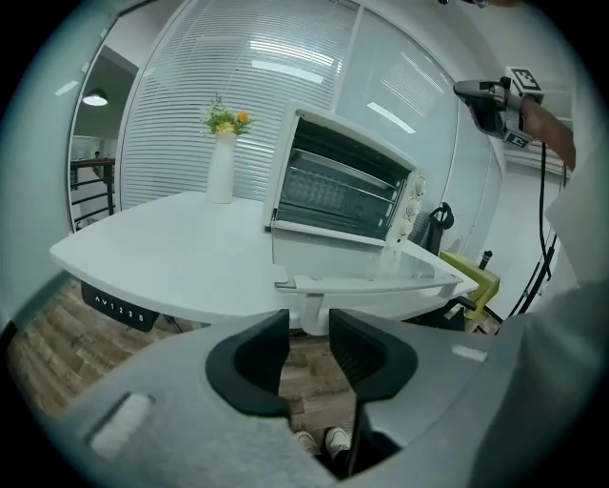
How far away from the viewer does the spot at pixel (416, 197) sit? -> 336 mm, roughly.
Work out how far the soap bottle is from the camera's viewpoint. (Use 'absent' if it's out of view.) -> absent
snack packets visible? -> No.
